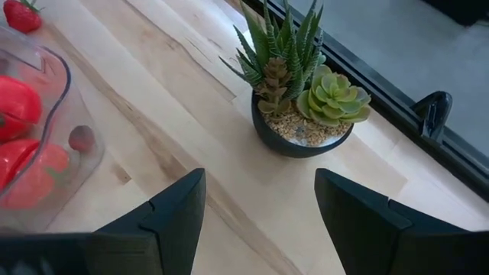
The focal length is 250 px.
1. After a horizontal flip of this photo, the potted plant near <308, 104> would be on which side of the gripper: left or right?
left
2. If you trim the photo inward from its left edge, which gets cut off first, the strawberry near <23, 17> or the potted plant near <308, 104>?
the strawberry
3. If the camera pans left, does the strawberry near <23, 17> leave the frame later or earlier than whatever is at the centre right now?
later
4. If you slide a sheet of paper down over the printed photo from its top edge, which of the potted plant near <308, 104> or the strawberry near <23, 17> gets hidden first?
the strawberry
